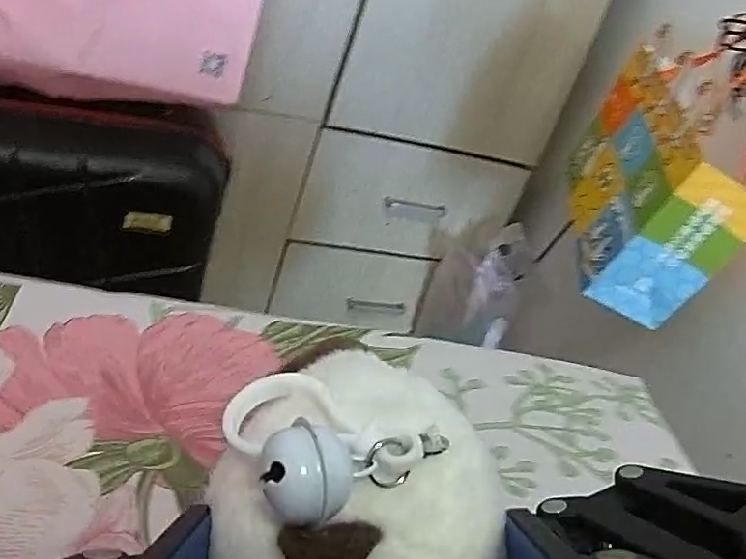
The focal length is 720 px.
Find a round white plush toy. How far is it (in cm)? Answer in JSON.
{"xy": [356, 532], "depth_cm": 13.5}
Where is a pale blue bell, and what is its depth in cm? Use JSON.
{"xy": [302, 471], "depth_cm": 13.8}
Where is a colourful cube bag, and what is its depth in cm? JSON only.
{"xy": [665, 223], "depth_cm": 63.9}
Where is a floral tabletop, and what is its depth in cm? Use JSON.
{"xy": [8, 416], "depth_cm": 22.5}
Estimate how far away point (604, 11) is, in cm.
91.1
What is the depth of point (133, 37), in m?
0.654
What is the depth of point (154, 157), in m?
0.696
